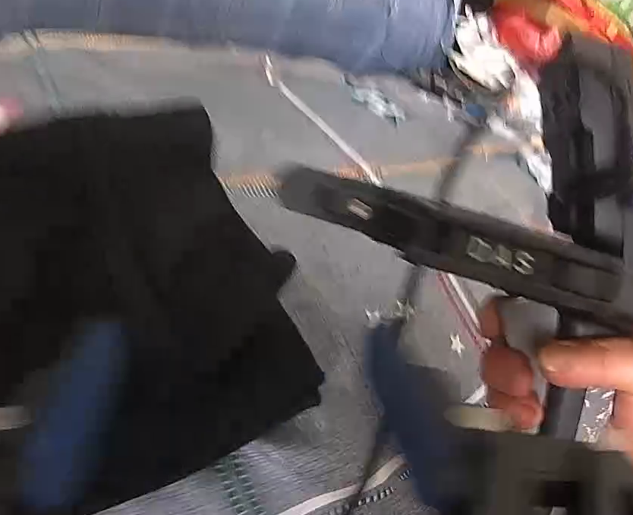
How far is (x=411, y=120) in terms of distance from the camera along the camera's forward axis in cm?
58.0

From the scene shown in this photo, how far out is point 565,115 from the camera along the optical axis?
15.6 centimetres

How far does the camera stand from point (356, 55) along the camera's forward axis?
658 mm

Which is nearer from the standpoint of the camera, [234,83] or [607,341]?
[607,341]

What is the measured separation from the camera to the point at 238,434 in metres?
0.206

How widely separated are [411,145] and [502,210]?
138 mm

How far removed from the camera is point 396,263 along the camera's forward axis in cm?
35.2

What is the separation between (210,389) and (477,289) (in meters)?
0.261

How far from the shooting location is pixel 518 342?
189 millimetres

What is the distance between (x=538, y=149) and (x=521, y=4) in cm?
40.4

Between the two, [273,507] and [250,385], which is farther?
[250,385]

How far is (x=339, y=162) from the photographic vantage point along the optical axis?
1.340ft

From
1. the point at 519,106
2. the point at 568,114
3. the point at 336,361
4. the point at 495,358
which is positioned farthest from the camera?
the point at 519,106

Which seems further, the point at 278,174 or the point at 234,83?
the point at 234,83

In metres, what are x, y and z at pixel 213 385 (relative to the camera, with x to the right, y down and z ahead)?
(-0.046, 0.060, 0.208)

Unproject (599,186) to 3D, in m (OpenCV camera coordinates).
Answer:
(0.108, -0.022, 0.151)

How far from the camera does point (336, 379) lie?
10.12 inches

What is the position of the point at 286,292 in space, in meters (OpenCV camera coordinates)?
(-0.018, 0.021, 0.278)

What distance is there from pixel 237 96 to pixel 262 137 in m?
0.063

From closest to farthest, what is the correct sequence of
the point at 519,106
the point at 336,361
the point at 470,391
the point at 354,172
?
the point at 336,361 < the point at 470,391 < the point at 354,172 < the point at 519,106

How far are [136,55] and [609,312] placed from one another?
1.375 ft

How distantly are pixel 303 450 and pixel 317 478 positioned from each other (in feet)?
0.054

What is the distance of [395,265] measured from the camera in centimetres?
35.0
